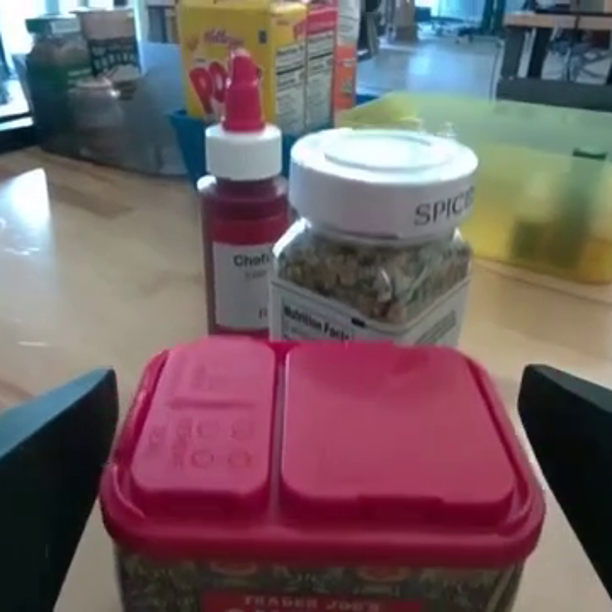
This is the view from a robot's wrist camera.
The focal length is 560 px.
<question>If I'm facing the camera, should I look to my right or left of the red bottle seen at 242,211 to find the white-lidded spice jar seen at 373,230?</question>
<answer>left</answer>
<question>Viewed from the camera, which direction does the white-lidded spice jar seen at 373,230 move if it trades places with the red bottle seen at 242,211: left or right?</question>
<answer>left</answer>
